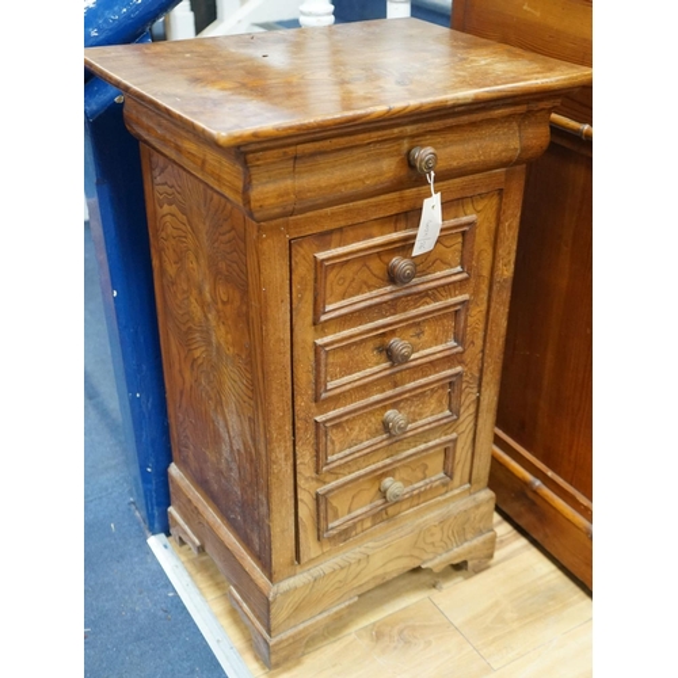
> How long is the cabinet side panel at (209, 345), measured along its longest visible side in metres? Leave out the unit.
0.54
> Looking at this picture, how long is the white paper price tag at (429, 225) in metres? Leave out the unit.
0.08
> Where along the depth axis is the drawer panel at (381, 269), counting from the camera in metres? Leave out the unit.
1.57
